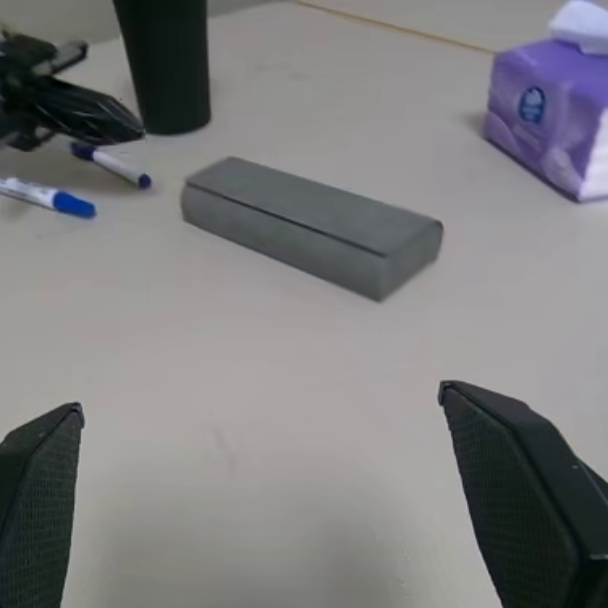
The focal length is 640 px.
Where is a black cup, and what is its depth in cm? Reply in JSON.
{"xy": [164, 28], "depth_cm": 47.8}
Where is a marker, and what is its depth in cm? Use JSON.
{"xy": [38, 194], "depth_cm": 45.6}
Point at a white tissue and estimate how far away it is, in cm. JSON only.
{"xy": [602, 33], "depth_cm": 39.7}
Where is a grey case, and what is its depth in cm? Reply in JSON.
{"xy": [364, 246], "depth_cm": 33.0}
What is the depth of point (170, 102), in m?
0.520
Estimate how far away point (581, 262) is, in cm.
35.0
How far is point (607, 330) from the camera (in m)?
0.307
